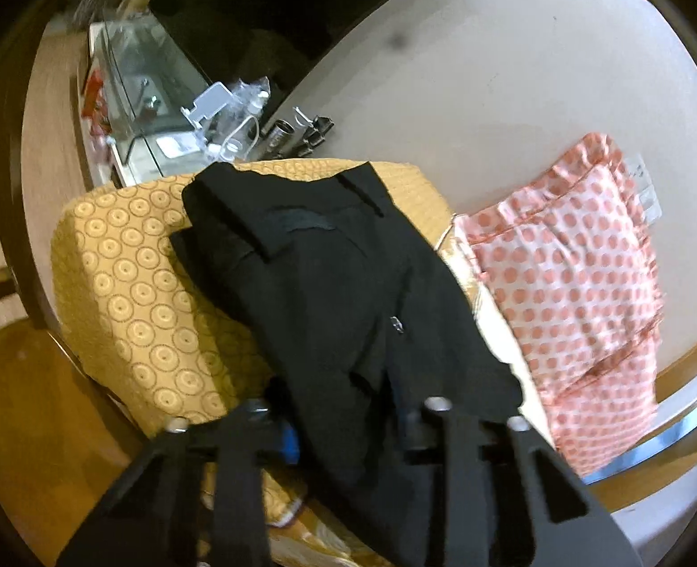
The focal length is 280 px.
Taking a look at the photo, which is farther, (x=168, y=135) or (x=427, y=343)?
(x=168, y=135)

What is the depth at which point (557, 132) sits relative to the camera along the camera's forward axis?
1.286ft

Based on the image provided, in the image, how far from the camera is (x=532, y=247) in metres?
0.41

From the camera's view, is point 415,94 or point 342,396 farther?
point 415,94

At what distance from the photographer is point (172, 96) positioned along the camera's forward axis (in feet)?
1.68

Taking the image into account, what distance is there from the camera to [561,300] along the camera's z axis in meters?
0.41

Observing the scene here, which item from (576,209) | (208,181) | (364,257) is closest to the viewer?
(208,181)

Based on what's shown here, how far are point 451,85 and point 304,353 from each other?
634 millimetres

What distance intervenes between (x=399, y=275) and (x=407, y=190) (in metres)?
0.24

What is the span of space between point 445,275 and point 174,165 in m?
0.50

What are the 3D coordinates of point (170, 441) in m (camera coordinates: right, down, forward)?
(-0.054, 0.047, 0.059)

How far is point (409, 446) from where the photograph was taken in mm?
67

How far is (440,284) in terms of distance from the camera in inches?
8.84

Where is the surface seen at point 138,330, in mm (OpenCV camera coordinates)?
(-79, 18, 81)

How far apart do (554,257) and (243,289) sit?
0.52 meters

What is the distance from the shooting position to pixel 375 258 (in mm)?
176

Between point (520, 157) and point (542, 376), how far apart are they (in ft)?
1.55

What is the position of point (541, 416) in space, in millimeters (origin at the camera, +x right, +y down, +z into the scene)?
(413, 283, 429)

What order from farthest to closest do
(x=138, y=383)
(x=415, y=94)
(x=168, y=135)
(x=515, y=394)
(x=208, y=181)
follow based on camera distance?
(x=415, y=94)
(x=168, y=135)
(x=515, y=394)
(x=208, y=181)
(x=138, y=383)

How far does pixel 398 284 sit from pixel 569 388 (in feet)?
2.26

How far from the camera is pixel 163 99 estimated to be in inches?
18.98

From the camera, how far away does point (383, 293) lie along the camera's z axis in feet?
0.52

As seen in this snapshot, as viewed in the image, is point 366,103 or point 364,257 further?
point 366,103
